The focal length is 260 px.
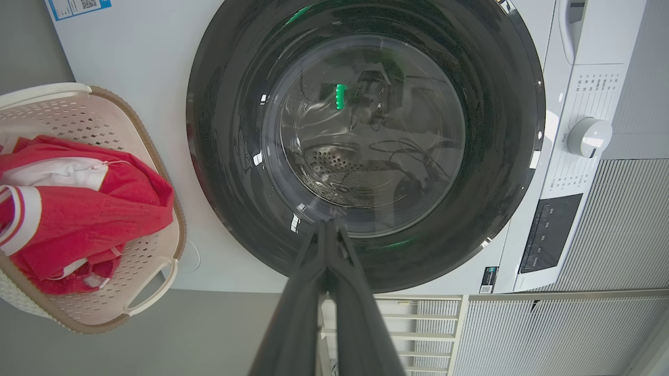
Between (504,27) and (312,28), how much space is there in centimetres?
21.0

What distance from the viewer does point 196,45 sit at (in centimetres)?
32.3

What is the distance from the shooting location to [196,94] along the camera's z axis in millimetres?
314

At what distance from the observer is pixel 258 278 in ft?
1.591

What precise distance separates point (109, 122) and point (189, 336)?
0.527 meters

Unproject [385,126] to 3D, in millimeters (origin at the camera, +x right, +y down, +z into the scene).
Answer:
(72, -78, 357)

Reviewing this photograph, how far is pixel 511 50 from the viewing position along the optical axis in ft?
0.882

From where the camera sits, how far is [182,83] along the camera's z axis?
34.7cm

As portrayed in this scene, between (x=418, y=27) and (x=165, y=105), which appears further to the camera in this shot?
(x=165, y=105)

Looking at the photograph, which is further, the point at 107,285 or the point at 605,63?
the point at 107,285

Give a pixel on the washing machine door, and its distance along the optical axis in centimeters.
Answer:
(219,156), 34.5 centimeters

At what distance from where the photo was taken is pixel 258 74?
1.023ft

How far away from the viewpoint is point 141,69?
0.346 metres

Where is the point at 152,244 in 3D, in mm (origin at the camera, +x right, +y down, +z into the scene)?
(-302, 104, 416)

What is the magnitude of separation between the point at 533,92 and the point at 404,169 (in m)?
0.175

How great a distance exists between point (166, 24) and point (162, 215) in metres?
0.252

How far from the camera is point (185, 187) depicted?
1.379ft
